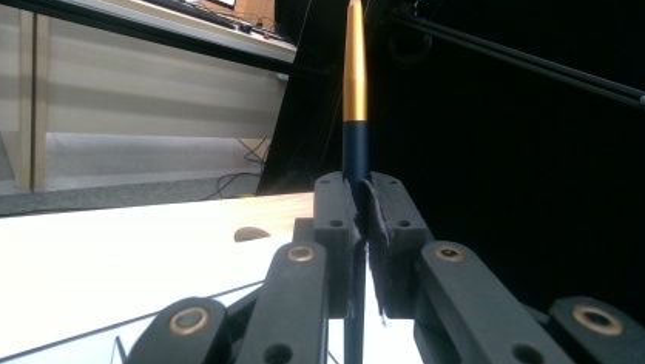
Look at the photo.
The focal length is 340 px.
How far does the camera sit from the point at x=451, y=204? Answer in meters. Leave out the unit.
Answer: 1.136
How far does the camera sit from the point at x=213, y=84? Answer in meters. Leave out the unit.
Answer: 1.501
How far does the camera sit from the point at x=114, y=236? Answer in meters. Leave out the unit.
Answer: 0.315
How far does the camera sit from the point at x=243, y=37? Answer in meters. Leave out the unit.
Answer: 1.418
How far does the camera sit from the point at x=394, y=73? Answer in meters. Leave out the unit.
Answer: 1.279
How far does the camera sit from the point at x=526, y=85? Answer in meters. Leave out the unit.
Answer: 0.971
